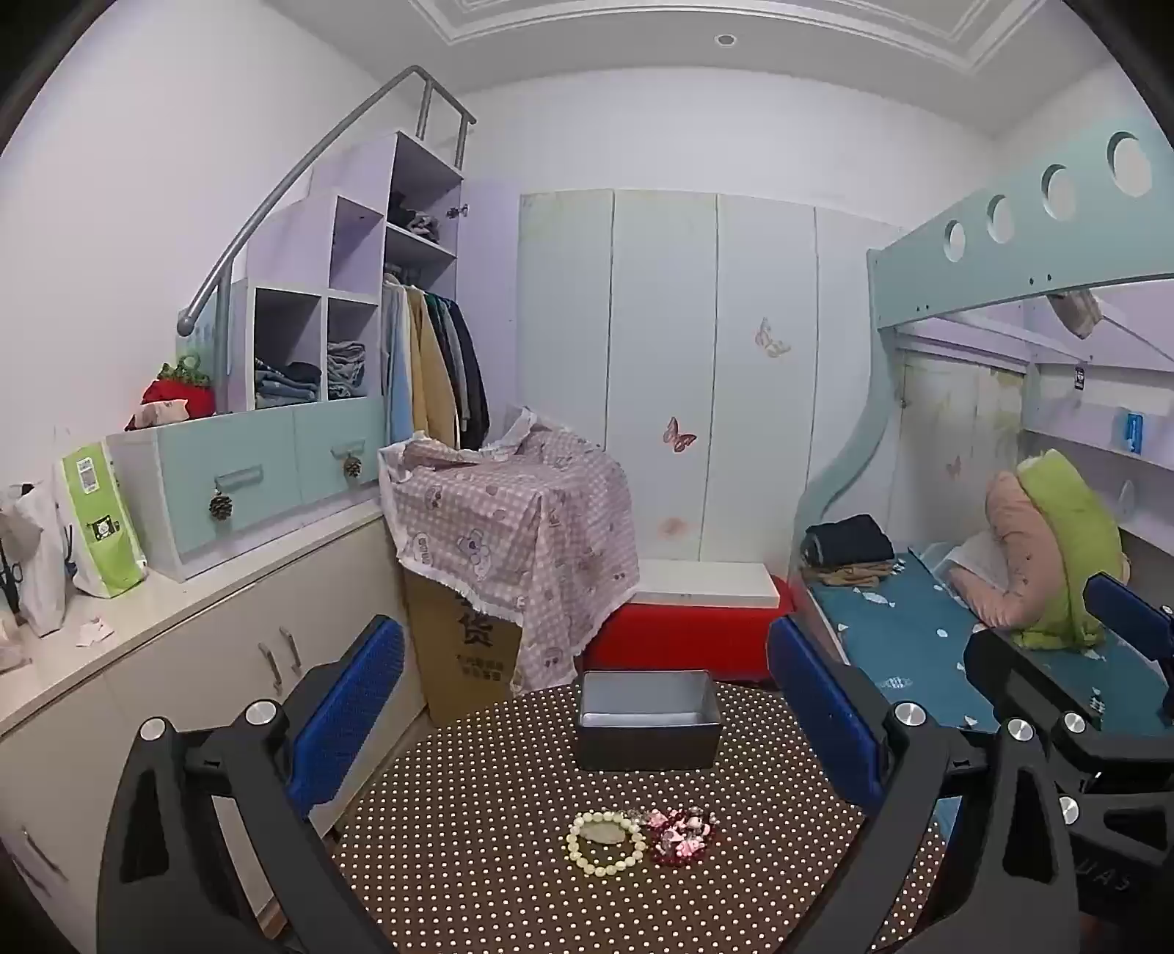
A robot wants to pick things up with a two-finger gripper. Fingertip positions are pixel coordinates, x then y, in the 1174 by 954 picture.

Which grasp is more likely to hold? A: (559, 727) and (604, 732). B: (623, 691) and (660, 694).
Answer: A

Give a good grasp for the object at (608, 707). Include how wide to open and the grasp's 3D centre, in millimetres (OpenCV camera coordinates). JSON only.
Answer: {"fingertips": [[561, 721], [601, 720]], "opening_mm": 43, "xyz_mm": [-9, 242, 440]}

